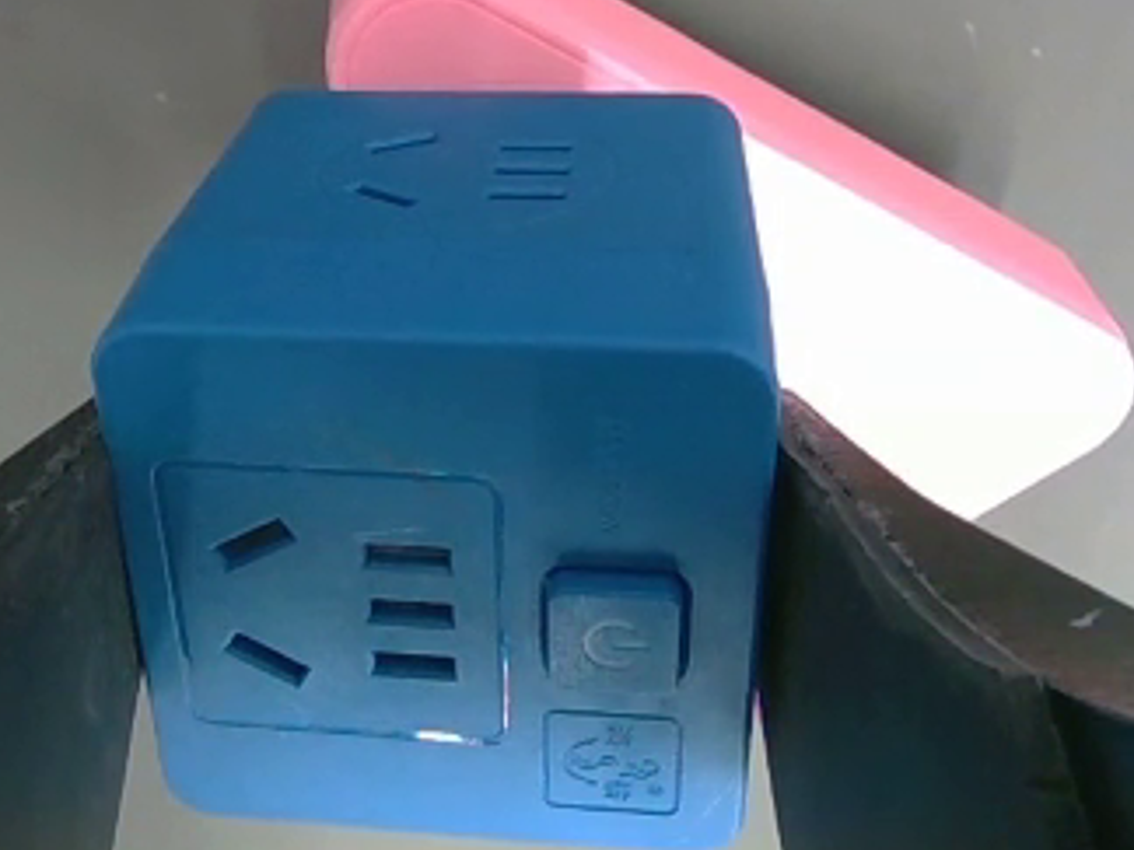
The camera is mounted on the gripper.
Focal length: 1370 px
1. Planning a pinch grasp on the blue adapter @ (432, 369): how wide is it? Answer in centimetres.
5.6 centimetres
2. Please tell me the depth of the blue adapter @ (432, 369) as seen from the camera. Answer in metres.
0.110 metres
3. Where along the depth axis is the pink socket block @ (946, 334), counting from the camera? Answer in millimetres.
198 millimetres
